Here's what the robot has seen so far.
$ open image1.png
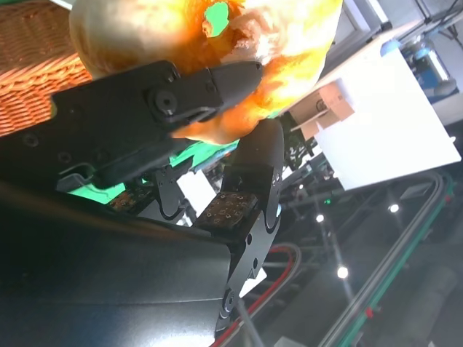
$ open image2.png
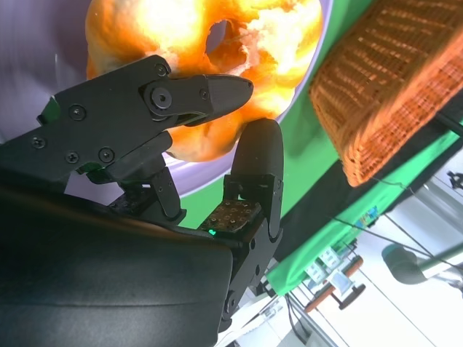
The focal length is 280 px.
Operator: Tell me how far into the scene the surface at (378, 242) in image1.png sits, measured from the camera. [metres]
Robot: About 4.20 metres
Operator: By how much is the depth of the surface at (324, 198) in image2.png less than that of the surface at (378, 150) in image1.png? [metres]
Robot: 1.74 metres
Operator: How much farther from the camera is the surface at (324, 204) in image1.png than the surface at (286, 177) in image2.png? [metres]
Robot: 5.84 metres
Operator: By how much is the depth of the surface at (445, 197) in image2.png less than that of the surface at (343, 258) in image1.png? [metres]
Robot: 2.96 metres
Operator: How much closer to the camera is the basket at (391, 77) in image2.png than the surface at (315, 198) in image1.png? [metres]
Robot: 6.03 metres
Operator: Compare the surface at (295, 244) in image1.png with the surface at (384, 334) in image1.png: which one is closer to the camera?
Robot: The surface at (384, 334) in image1.png
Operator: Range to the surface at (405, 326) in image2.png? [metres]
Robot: About 1.72 metres
